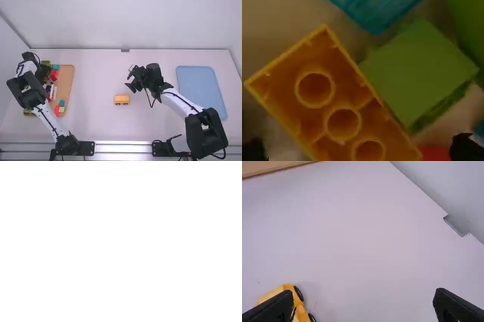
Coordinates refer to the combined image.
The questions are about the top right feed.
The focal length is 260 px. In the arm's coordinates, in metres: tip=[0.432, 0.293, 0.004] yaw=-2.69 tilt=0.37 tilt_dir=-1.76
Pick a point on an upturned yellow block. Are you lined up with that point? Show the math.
Upturned yellow block: pixel (329, 124)
Going straight down, the gripper lands at: (358, 150)
Offset right in the picture ≈ -0.010 m
Offset up in the picture ≈ 0.011 m
Picture right, in the arm's axes = (cos(yaw), sin(yaw)) = (cos(-2.69), sin(-2.69)) = (-0.900, -0.436)
Picture up, in the arm's axes = (-sin(yaw), cos(yaw)) = (0.436, -0.900)
Move = offset right * picture right + offset up * picture up = -0.010 * (-0.900, -0.436) + 0.011 * (0.436, -0.900) = (0.014, -0.006) m
Target = tip + move = (0.432, 0.293) + (0.014, -0.006) = (0.446, 0.287) m
Length of the move = sqrt(0.014^2 + (-0.006)^2) = 0.015 m
Lined up (within 0.02 m)? 0.015 < 0.02, so yes
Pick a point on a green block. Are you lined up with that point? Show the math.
Green block: pixel (421, 73)
Going straight down, the gripper lands at: (358, 150)
Offset right in the picture ≈ 0.023 m
Offset up in the picture ≈ 0.029 m
Picture right, in the arm's axes = (cos(yaw), sin(yaw)) = (cos(-2.69), sin(-2.69)) = (-0.900, -0.436)
Picture up, in the arm's axes = (-sin(yaw), cos(yaw)) = (0.436, -0.900)
Move = offset right * picture right + offset up * picture up = 0.023 * (-0.900, -0.436) + 0.029 * (0.436, -0.900) = (-0.008, -0.036) m
Target = tip + move = (0.432, 0.293) + (-0.008, -0.036) = (0.424, 0.257) m
Length of the move = sqrt((-0.008)^2 + (-0.036)^2) = 0.037 m
Lined up (within 0.02 m)? 0.037 >= 0.02, so no
